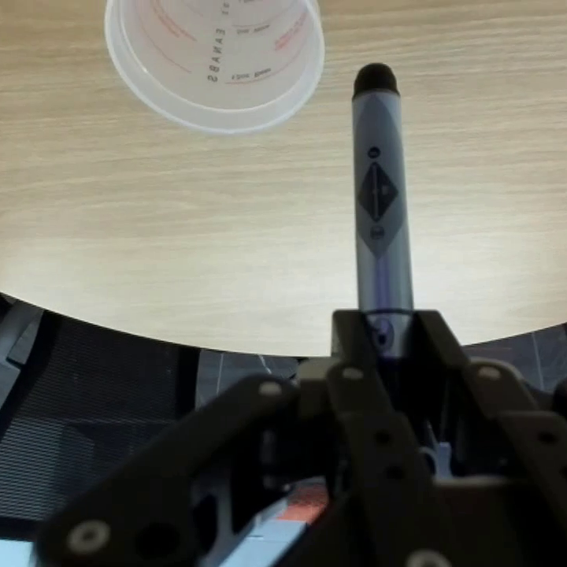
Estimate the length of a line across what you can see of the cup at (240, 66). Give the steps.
Actual size ≈ 8.9 cm
Endpoints: (115, 66), (323, 66)
Size in the image = 323 − 115 = 208 px
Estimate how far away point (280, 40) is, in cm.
29.1
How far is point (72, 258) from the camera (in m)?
0.577
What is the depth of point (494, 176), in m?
0.447
